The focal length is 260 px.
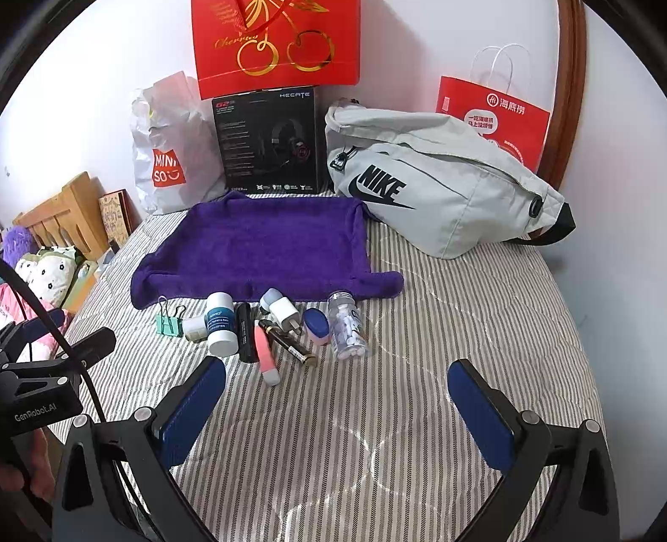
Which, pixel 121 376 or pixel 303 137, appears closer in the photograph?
pixel 121 376

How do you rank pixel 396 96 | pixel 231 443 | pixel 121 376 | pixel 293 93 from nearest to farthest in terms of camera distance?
pixel 231 443 < pixel 121 376 < pixel 293 93 < pixel 396 96

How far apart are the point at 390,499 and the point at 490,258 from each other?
1.288ft

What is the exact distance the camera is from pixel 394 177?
37.8 cm

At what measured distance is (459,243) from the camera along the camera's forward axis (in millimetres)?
360

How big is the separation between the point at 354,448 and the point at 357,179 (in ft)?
1.319

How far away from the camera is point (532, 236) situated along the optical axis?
394 millimetres

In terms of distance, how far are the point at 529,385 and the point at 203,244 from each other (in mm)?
542

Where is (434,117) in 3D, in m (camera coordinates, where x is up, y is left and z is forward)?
(0.242, -0.156, 0.333)

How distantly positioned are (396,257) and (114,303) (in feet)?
1.603

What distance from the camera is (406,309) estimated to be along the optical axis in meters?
0.321

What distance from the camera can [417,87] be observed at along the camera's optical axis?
0.424m

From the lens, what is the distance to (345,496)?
0.551ft

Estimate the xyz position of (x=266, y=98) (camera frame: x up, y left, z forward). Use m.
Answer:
(0.321, 0.124, 0.395)

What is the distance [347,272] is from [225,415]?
0.242 metres

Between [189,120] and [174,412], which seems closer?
[174,412]

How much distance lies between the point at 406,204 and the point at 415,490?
1.206 ft

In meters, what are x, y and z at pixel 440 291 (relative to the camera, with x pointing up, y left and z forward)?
(-0.028, -0.150, 0.342)

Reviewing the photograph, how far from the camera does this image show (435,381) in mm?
250

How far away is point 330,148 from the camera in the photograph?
1.560 feet

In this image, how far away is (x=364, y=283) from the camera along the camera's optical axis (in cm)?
30.7

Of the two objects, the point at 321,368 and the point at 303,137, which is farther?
the point at 303,137

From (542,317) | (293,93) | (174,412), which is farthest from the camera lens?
(293,93)
